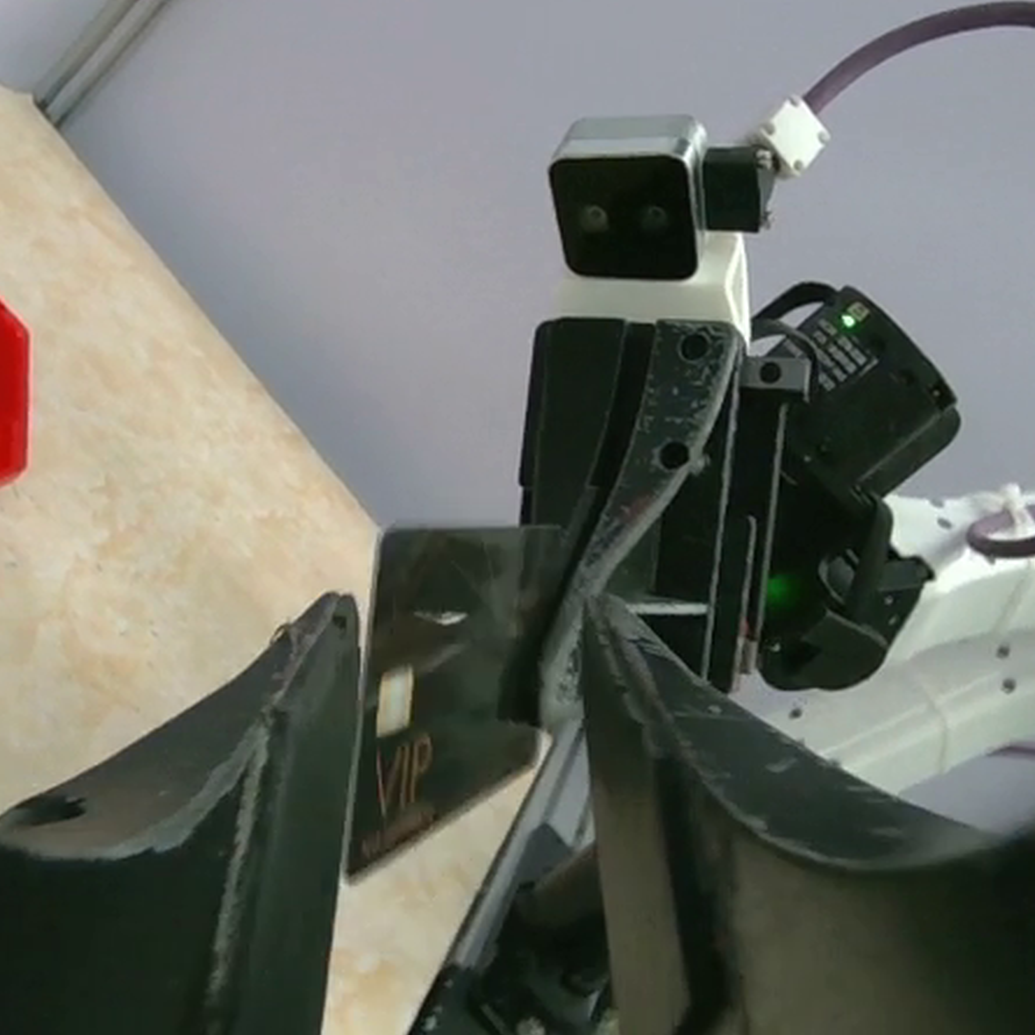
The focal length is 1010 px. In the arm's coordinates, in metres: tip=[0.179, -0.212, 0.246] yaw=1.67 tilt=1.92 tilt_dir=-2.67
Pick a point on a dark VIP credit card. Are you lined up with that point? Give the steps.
Dark VIP credit card: at (468, 580)
Where the gripper would land, going straight down: below the image
Gap right in the image ~ 0.006 m
Gap up in the image ~ 0.032 m
Image right, in the arm's axes = (cos(yaw), sin(yaw)) = (cos(1.67), sin(1.67)) = (-0.099, 0.995)
Image up, in the arm's axes = (-sin(yaw), cos(yaw)) = (-0.995, -0.099)
Move = gap right * image right + gap up * image up = 0.006 * (-0.099, 0.995) + 0.032 * (-0.995, -0.099) = (-0.032, 0.003) m
Goal = tip + move = (0.179, -0.212) + (-0.032, 0.003) = (0.147, -0.209) m
Length of the move = sqrt((-0.032)**2 + 0.003**2) = 0.032 m
Lined up (within 0.02 m)? 0.032 >= 0.02, so no
